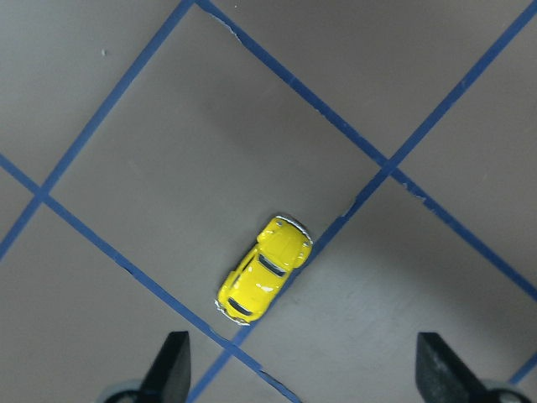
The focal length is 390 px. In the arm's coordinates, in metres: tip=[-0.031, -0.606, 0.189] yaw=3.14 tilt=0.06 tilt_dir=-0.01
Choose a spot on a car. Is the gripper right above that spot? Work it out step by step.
Car: at (284, 243)
Going straight down, the gripper lands at: (298, 242)
Gap right in the image ≈ -0.013 m
Gap up in the image ≈ -0.001 m
Image right, in the arm's axes = (cos(yaw), sin(yaw)) = (cos(3.14), sin(3.14)) = (-1.000, 0.002)
Image up, in the arm's axes = (-sin(yaw), cos(yaw)) = (-0.002, -1.000)
Move = gap right · image right + gap up · image up = -0.013 · (-1.000, 0.002) + (-0.001) · (-0.002, -1.000) = (0.013, 0.001) m
New position = tip + move = (-0.031, -0.606) + (0.013, 0.001) = (-0.018, -0.605) m
Length of the move = √(0.013² + 0.001²) = 0.013 m
Lined up (within 0.02 m)? 0.013 < 0.02, so yes
